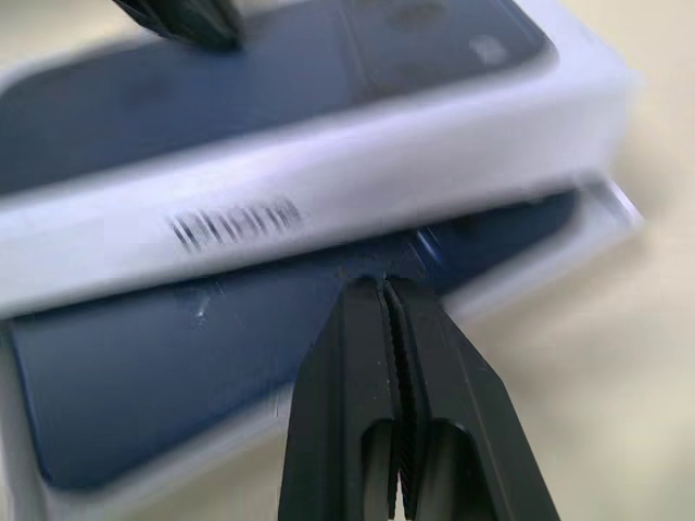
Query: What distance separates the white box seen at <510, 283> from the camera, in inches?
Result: About 4.5 in.
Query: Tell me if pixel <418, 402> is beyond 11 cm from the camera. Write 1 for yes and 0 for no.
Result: 0
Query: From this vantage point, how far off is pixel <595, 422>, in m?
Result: About 0.102 m.
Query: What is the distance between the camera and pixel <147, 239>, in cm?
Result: About 10.1 cm.
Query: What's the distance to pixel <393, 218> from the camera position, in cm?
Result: About 10.5 cm.
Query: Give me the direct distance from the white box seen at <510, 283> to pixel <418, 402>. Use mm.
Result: About 64 mm.
